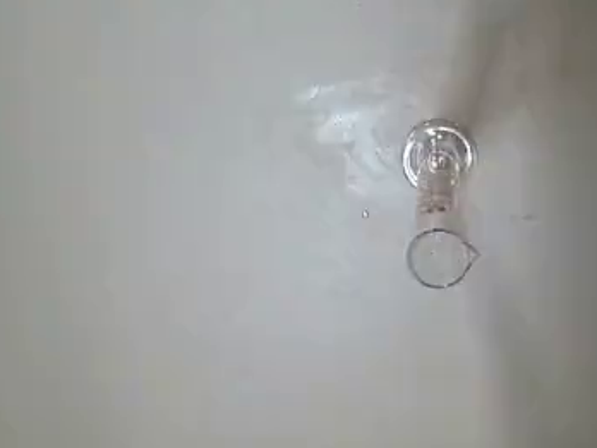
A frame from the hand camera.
Input: Between the spot at (582, 127) and the spot at (206, 400), which is further from where the shot was taken?
Output: The spot at (206, 400).
Input: So how far away from us is the spot at (343, 218) in this picture? A rough figure will do.
Output: 22 inches.
Input: How far do you reckon the spot at (218, 306) is from the spot at (206, 400)? A rough figure will do.
Output: 4 inches.
Input: How far away from the viewer does the spot at (520, 292) sit? A rough figure will do.
Output: 22 inches.
Input: How far is the spot at (186, 78) from where the picture was taken? A rough figure will do.
Output: 22 inches.
Input: What's the camera's distance to the spot at (289, 206)? A rough figure will do.
Output: 22 inches.
